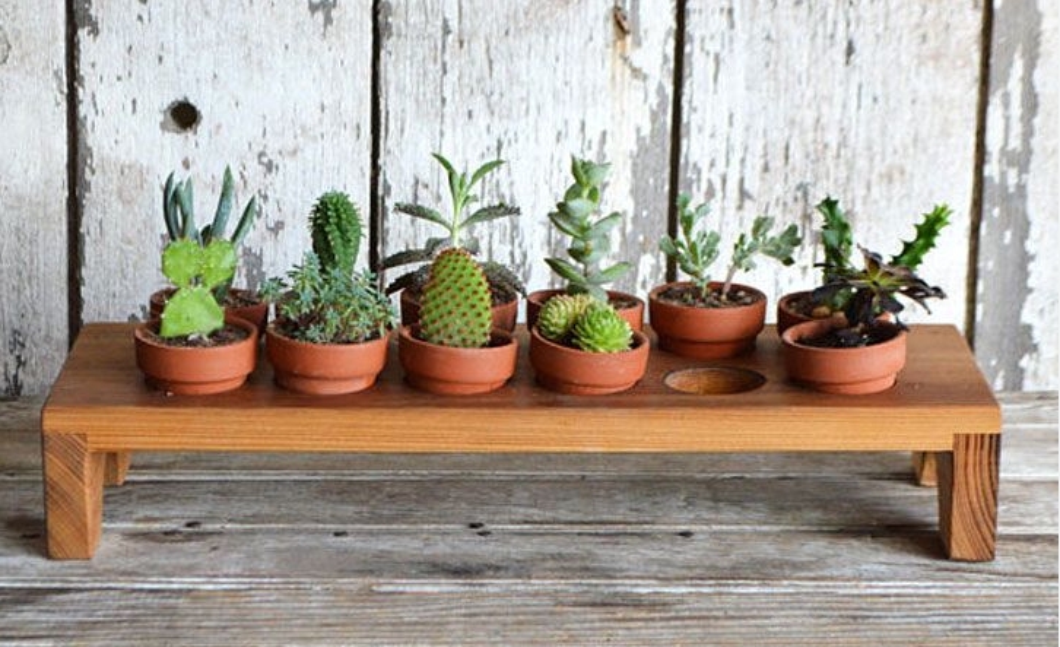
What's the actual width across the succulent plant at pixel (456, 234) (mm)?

~80 mm

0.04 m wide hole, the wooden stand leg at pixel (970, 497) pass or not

yes

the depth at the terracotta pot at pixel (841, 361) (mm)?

~1393 mm

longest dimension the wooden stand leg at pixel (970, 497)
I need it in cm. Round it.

~6 cm

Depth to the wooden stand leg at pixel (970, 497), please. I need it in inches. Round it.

~55 in

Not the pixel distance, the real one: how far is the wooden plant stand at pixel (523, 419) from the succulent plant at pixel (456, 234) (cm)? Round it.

~13 cm

